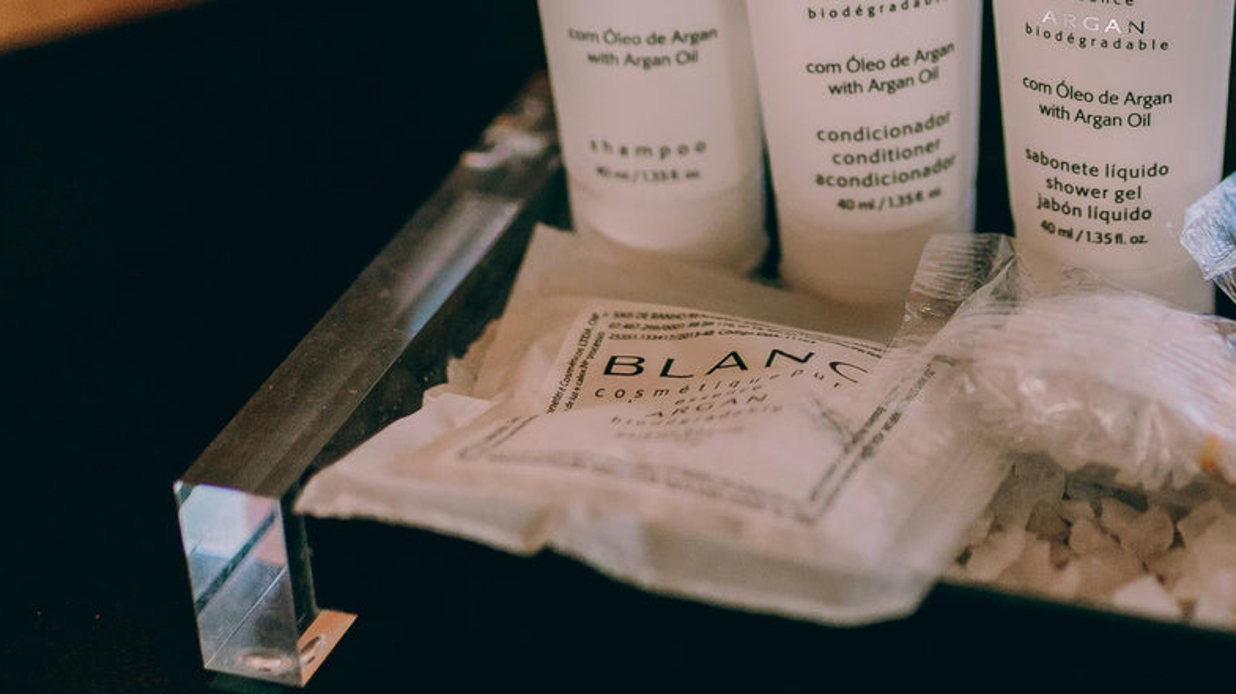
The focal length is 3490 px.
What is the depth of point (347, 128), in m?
0.658
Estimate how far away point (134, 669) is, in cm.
50.9
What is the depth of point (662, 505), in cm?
45.7
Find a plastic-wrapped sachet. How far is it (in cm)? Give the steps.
Position in the image: (699, 436)
Edges: (312, 482), (997, 457)
Size in pixels = sqrt((997 - 312)^2 + (482 - 457)^2) = 685 px
Physical size ≈ 9.3 cm
Depth = focal length * physical size / size in pixels = 3490 * 9.3 / 685 = 47.4 cm
